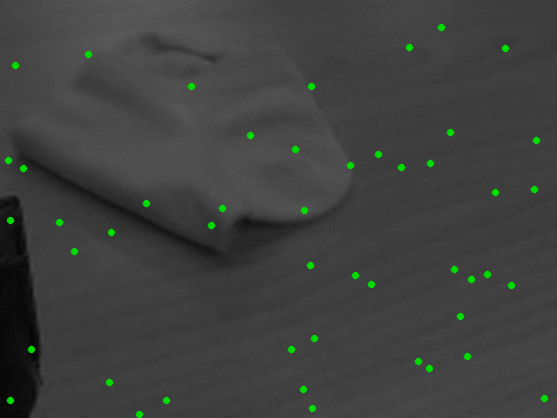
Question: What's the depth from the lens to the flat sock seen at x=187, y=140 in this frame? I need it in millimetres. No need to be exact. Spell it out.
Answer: two hundred thirty-nine millimetres

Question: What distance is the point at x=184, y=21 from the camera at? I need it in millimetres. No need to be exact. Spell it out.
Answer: three hundred eighteen millimetres

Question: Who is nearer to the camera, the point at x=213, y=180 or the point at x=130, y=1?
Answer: the point at x=213, y=180

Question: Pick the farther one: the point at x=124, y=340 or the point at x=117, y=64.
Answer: the point at x=117, y=64

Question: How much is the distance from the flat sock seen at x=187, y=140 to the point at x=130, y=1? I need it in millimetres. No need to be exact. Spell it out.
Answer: one hundred seventeen millimetres

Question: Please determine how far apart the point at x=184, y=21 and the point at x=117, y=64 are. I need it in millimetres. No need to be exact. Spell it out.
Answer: seventy-nine millimetres

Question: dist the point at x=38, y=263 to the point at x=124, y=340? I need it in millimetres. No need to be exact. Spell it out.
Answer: thirty-eight millimetres

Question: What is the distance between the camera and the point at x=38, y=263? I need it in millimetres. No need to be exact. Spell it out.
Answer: two hundred fourteen millimetres

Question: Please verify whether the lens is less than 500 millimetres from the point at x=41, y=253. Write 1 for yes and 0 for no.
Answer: 1

